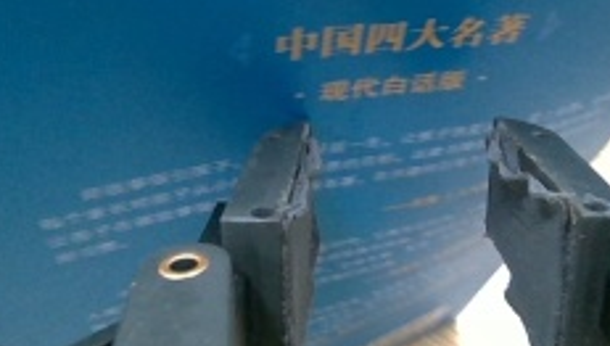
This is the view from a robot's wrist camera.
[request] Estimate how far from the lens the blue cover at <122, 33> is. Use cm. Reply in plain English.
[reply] That's 9.1 centimeters.
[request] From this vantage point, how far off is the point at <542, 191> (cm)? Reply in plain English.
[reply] It's roughly 7.8 centimeters from the lens.
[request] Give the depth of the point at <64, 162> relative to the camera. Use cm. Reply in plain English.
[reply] Looks like 10.8 centimeters.
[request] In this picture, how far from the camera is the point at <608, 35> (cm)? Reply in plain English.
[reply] The point at <608, 35> sits about 13.8 centimeters away.
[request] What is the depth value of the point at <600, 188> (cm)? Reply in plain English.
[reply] Depth: 7.4 centimeters.
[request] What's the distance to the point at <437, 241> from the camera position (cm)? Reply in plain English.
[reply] The camera is 19.8 centimeters from the point at <437, 241>.
